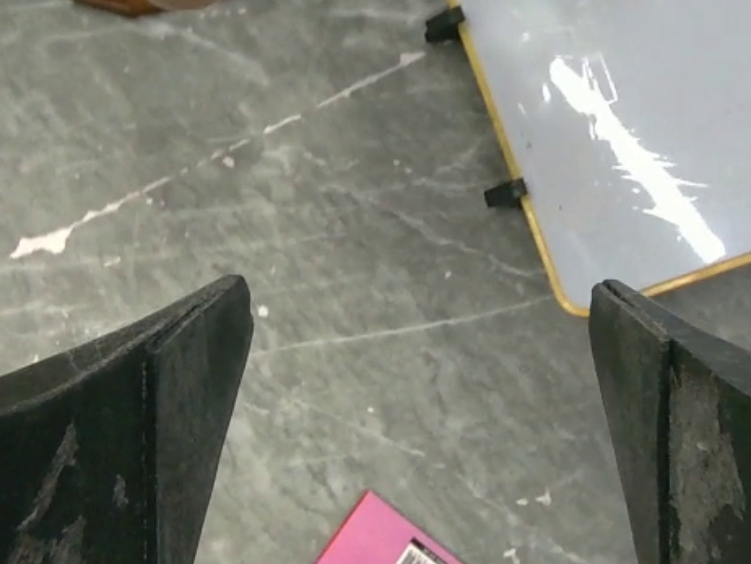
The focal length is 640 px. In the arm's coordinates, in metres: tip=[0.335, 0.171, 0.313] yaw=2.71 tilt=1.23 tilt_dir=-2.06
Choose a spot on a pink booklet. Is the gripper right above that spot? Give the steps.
Pink booklet: pixel (379, 563)
Where the gripper would land: (361, 385)
Gap right in the picture ≈ 0.016 m
Gap up in the picture ≈ -0.107 m
Picture right, in the arm's axes = (cos(yaw), sin(yaw)) = (cos(2.71), sin(2.71)) = (-0.908, 0.418)
Picture up, in the arm's axes = (-sin(yaw), cos(yaw)) = (-0.418, -0.908)
Move = gap right × picture right + gap up × picture up = 0.016 × (-0.908, 0.418) + (-0.107) × (-0.418, -0.908) = (0.030, 0.104) m
New position = tip + move = (0.335, 0.171) + (0.030, 0.104) = (0.365, 0.275) m
Distance to move = √(0.030² + 0.104²) = 0.108 m
Lined up (within 0.02 m)? 0.108 ≥ 0.02, so no
